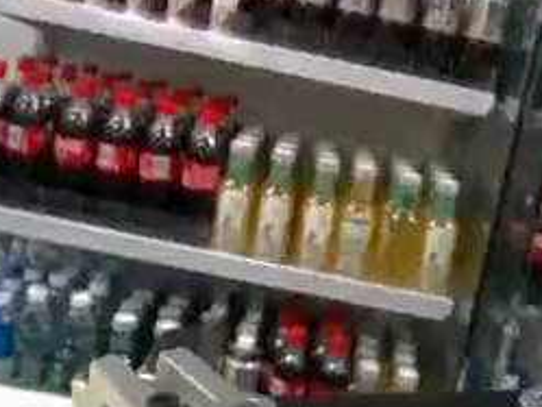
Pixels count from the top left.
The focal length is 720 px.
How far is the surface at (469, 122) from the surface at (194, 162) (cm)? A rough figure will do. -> about 53 cm
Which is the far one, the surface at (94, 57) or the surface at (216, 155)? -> the surface at (94, 57)
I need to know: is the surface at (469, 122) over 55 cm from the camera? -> yep
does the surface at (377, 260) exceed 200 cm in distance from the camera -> nope
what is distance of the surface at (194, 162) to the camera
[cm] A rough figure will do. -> about 125 cm
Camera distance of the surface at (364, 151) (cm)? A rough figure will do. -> about 135 cm
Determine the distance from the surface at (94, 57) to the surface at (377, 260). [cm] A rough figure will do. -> about 76 cm
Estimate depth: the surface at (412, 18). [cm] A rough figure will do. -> about 120 cm
